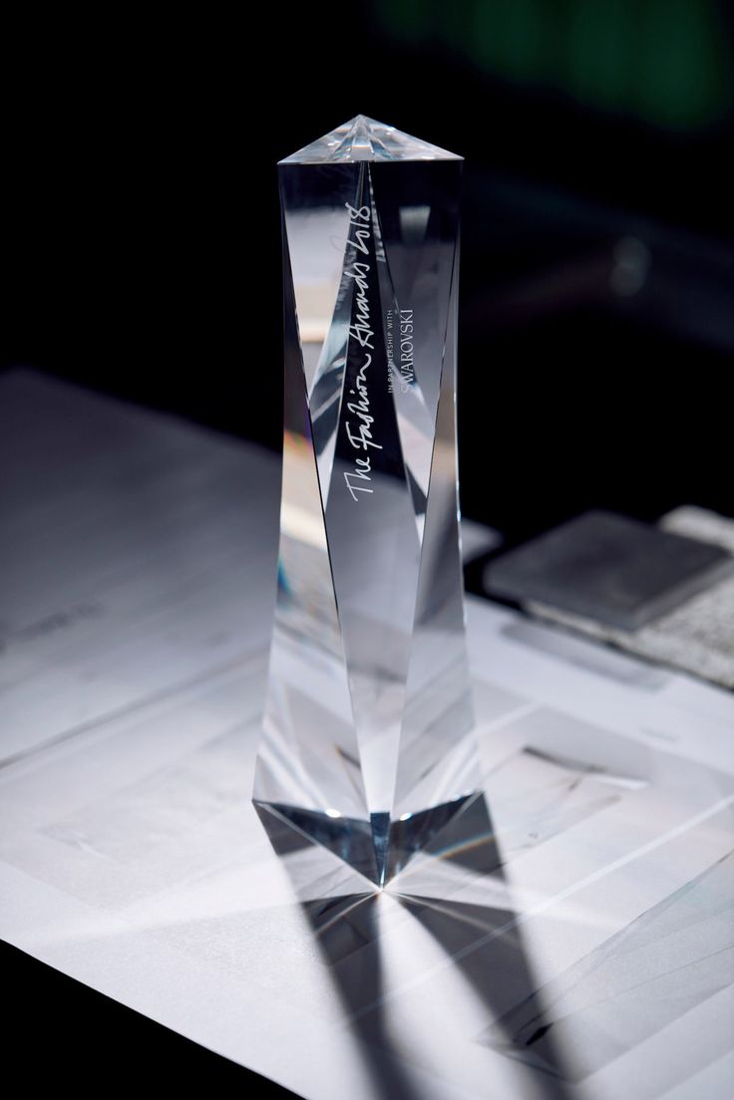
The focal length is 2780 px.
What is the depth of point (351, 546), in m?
0.983
